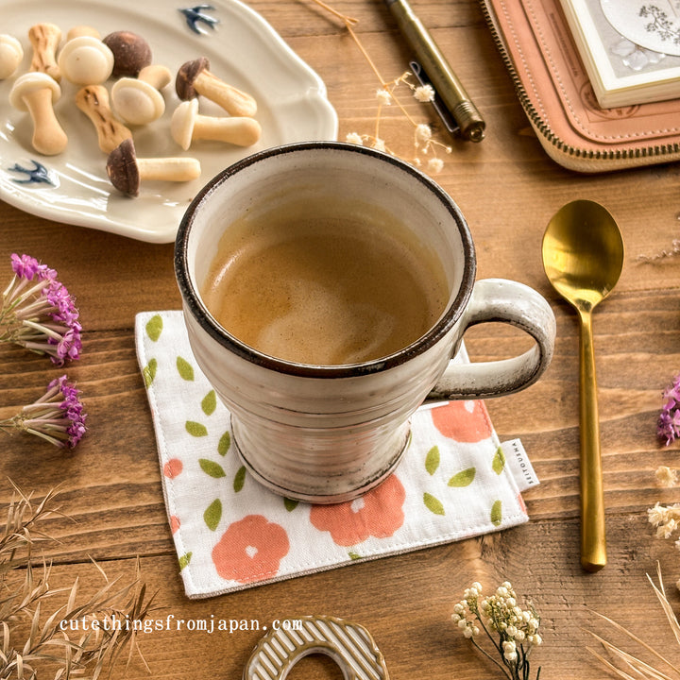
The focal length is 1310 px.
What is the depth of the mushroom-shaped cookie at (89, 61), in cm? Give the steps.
Endpoints: (57, 61), (113, 61)
Actual span: about 2.2 cm
Span in pixels = 113 - 57 = 56 px
Distance = focal length * actual span / span in pixels = 1310 * 2.2 / 56 = 51.5 cm
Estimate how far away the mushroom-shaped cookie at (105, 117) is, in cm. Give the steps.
Endpoints: (84, 87), (118, 146)
Actual span: about 2.6 cm
Span in pixels = sqrt((118 - 84)^2 + (146 - 87)^2) = 68 px
Distance = focal length * actual span / span in pixels = 1310 * 2.6 / 68 = 50.1 cm
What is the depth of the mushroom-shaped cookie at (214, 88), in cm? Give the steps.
Endpoints: (175, 79), (256, 103)
Actual span: about 3.3 cm
Span in pixels = sqrt((256 - 175)^2 + (103 - 79)^2) = 84 px
Distance = focal length * actual span / span in pixels = 1310 * 3.3 / 84 = 51.5 cm
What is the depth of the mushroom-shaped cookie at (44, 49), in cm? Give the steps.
Endpoints: (45, 23), (44, 73)
Actual span: about 2.0 cm
Span in pixels = sqrt((45 - 44)^2 + (73 - 23)^2) = 50 px
Distance = focal length * actual span / span in pixels = 1310 * 2.0 / 50 = 52.4 cm
